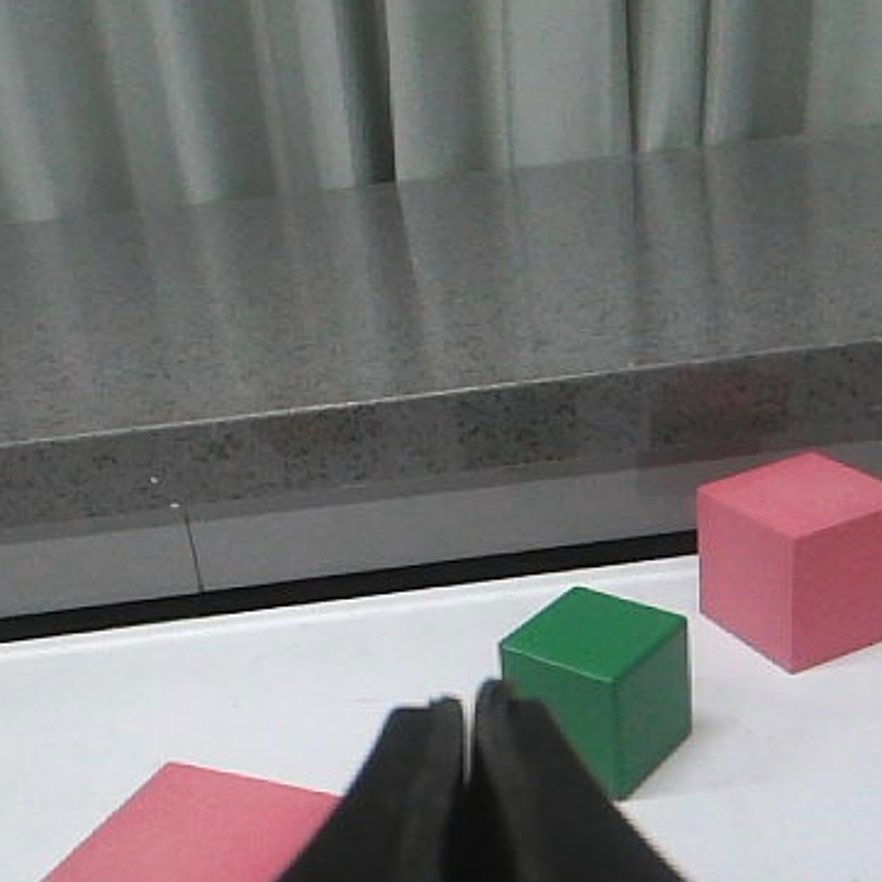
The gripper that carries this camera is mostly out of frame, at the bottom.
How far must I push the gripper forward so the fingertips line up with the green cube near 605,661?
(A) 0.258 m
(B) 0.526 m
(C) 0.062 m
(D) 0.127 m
A
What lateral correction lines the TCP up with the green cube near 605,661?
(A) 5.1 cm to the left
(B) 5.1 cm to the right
B
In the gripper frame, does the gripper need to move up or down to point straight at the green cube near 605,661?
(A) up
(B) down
B
